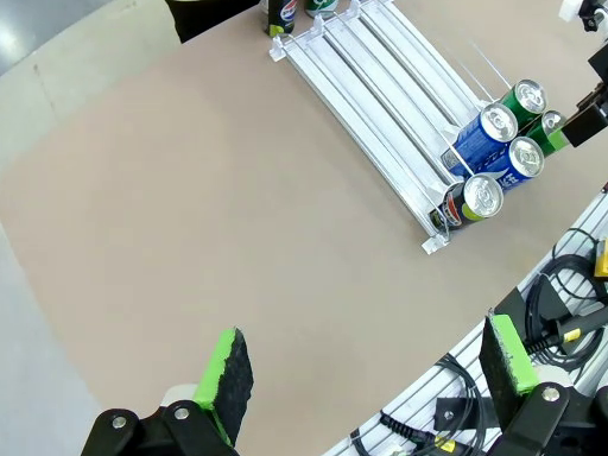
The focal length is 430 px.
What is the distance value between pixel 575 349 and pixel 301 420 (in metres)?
0.570

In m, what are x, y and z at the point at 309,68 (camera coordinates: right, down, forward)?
(0.006, -0.238, 0.612)

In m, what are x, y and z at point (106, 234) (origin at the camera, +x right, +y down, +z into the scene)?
(-0.270, 0.010, 0.546)

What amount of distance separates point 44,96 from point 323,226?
1.500 meters

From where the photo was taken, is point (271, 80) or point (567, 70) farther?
point (567, 70)

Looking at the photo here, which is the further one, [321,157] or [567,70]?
[567,70]

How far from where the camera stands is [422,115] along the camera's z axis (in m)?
0.615

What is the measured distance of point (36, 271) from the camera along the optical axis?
0.527m

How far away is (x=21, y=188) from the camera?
21.43 inches

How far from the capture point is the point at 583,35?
2.316ft

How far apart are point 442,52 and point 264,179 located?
36.8cm

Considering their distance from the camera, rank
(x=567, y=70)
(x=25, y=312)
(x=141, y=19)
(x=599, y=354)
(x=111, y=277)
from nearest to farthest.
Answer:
(x=111, y=277), (x=567, y=70), (x=599, y=354), (x=25, y=312), (x=141, y=19)

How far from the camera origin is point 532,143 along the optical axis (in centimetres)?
47.1

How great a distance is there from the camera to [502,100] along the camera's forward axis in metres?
0.508

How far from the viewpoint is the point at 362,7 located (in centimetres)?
63.6

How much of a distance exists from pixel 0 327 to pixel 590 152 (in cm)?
184.8

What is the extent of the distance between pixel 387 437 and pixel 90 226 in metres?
0.568

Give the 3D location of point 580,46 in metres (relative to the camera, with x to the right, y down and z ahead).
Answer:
(0.562, -0.370, 0.697)

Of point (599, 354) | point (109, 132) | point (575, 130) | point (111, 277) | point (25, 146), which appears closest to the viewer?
point (575, 130)

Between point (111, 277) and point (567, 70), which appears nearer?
point (111, 277)

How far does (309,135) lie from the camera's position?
1.961 feet

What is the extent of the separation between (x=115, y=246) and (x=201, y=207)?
0.130m

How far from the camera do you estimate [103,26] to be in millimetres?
1555
